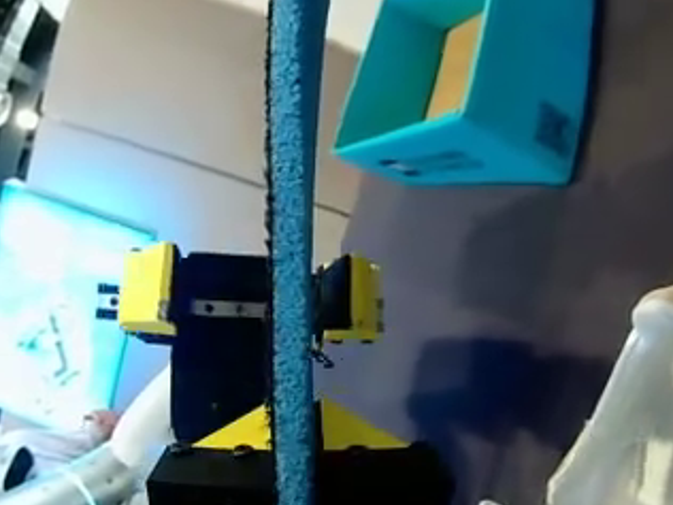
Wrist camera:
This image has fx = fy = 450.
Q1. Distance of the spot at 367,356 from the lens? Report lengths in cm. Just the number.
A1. 68.2

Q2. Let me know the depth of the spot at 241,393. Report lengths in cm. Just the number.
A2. 21.4

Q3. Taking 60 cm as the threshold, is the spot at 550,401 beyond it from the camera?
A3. no

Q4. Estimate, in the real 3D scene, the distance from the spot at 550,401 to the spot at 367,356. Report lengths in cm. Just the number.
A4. 37.1

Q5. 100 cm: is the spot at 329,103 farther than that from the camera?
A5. yes

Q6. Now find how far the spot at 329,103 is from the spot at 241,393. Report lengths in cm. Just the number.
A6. 167.0

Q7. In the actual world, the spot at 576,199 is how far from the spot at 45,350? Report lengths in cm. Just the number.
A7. 190.6

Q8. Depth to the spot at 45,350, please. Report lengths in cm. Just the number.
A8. 155.4

